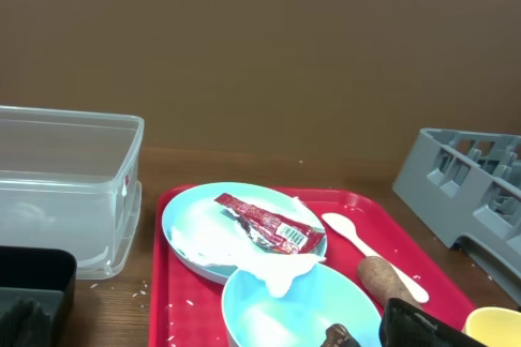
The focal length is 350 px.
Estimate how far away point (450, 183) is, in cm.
43.9
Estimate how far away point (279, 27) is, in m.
0.532
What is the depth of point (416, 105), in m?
0.604
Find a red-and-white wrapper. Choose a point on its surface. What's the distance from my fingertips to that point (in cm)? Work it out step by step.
Where the fingertips would meet: pixel (211, 317), depth ≈ 9.5 cm
Red-and-white wrapper: pixel (268, 223), depth ≈ 39.1 cm
Ahead = object depth - fingertip depth = 39.1 - 9.5 = 29.6 cm
Right of the fingertips ≈ 6.1 cm
Down from the fingertips ≈ -0.1 cm
Distance = √(ahead² + right² + down²) = √(29.6² + 6.1² + (-0.1)²) = 30.2 cm
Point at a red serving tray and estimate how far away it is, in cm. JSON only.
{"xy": [188, 320], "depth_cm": 29.9}
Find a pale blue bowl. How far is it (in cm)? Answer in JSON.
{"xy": [279, 320], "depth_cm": 30.5}
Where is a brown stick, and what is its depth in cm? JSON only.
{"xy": [389, 281], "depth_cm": 32.3}
